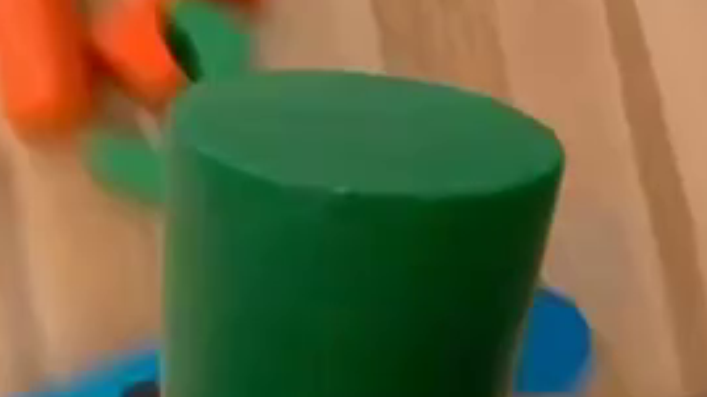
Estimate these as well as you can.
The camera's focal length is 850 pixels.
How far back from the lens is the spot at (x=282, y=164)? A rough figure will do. 63 mm
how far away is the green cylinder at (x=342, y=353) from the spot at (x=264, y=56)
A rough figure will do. 248 mm
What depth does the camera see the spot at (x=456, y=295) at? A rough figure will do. 64 mm
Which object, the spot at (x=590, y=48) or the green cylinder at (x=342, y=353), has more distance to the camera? the spot at (x=590, y=48)
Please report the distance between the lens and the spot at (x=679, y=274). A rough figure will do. 331 mm
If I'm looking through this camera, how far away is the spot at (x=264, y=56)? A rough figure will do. 301 mm
